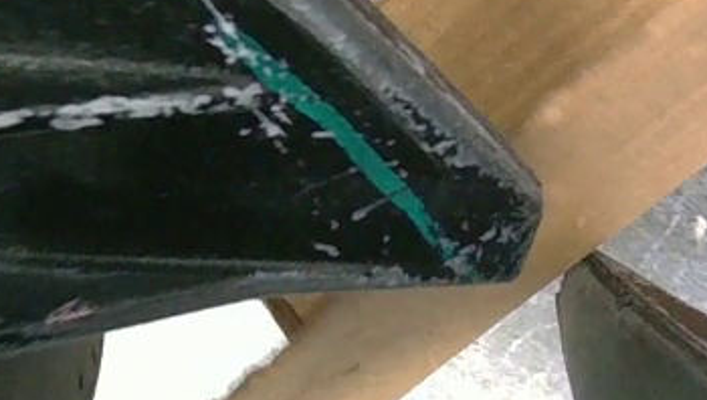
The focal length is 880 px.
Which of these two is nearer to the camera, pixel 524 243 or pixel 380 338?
pixel 524 243

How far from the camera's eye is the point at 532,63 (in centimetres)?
11.6

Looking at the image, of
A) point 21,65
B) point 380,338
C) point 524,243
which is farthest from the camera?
point 380,338

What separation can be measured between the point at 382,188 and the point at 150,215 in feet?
0.072

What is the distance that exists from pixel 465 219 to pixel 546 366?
15.5cm

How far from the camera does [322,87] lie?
75 mm

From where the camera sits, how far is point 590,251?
139 millimetres

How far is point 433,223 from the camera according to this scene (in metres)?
0.088

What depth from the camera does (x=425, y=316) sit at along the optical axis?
0.442 feet

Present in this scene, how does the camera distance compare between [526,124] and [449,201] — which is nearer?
[449,201]

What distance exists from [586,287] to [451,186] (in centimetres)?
5.5

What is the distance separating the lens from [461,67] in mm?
122

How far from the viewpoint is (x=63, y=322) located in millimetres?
80

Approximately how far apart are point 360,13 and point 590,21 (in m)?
0.050

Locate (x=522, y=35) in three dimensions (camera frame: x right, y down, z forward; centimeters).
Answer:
(2.3, -2.2, 11.8)

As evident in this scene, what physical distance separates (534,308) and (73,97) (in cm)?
17.9

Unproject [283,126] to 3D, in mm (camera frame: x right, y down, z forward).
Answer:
(-6, -7, 77)

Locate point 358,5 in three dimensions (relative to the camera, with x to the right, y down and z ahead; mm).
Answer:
(0, -17, 75)

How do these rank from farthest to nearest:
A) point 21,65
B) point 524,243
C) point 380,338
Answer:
point 380,338, point 524,243, point 21,65

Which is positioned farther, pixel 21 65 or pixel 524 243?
pixel 524 243

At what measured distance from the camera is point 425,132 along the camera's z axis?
0.264 ft

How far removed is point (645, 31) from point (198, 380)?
7.43 inches

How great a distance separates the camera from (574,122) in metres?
0.116
